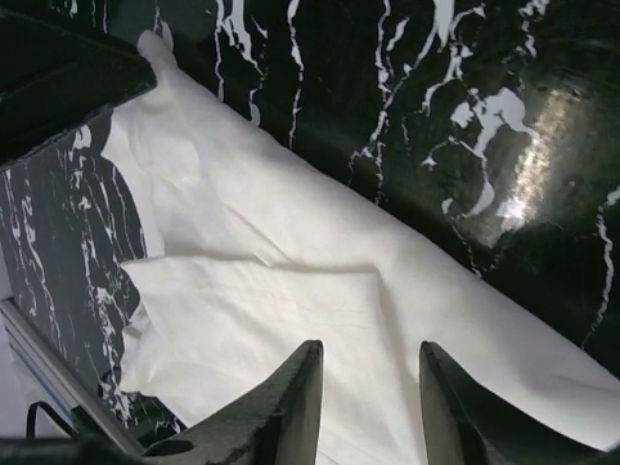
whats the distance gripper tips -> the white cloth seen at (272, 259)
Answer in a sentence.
The white cloth seen at (272, 259) sits 9.2 centimeters from the gripper's fingertips.
